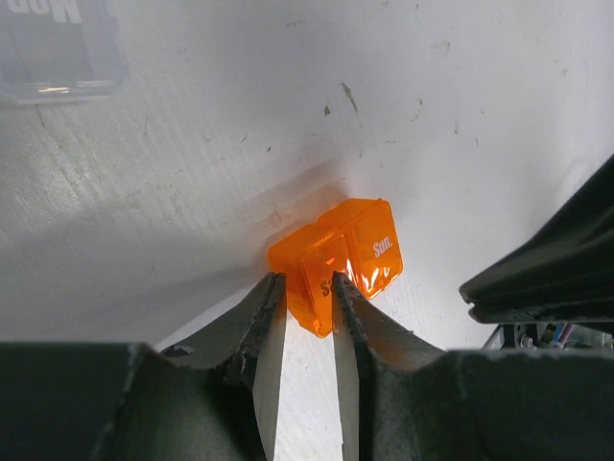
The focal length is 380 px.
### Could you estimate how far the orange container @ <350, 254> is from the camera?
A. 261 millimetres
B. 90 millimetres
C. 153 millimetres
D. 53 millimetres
C

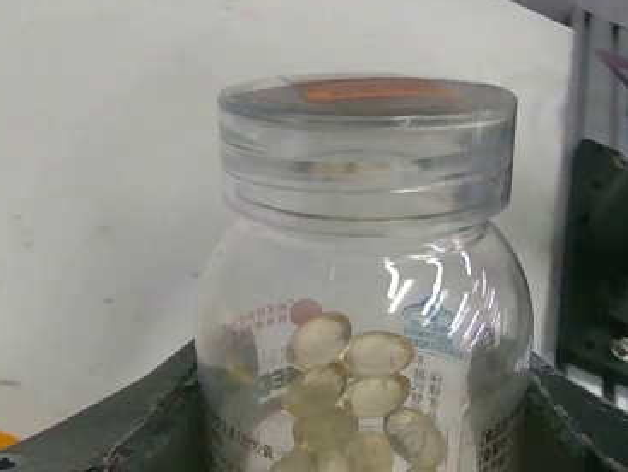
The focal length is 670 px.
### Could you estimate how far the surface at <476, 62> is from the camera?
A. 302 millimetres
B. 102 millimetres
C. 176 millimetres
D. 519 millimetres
D

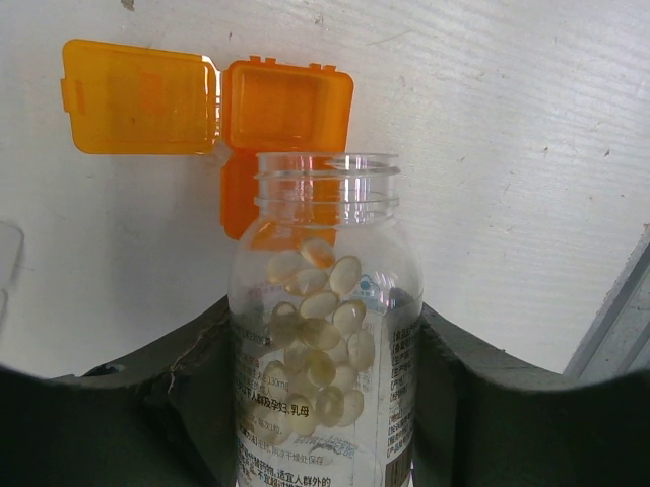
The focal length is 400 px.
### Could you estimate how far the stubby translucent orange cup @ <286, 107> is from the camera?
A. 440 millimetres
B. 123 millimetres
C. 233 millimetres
B

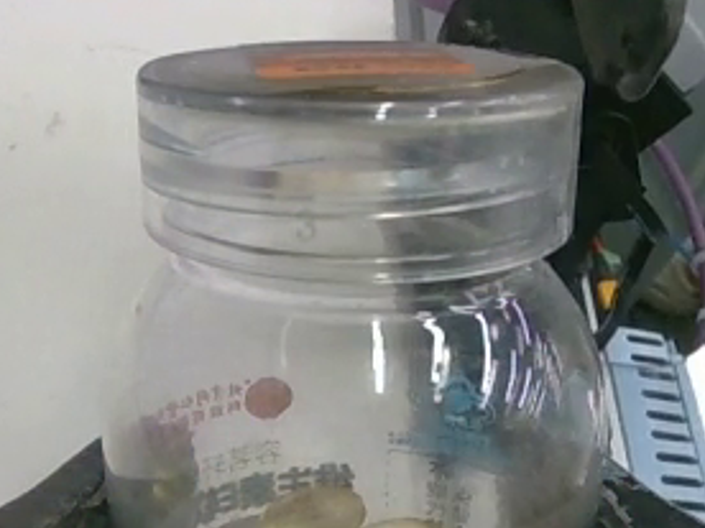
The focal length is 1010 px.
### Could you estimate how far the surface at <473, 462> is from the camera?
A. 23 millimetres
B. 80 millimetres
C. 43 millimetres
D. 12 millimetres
B

